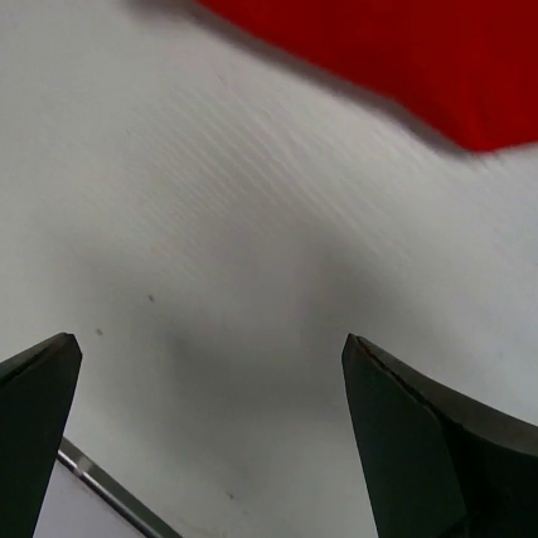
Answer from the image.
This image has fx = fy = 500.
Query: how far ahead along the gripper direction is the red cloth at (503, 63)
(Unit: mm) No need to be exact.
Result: Something like 83 millimeters.
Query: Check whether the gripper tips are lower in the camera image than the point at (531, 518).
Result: No.
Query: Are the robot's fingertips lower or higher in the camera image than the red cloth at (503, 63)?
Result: The robot's fingertips are lower in the camera image.
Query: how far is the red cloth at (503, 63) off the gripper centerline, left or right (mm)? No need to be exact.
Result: Just about 98 millimeters right.
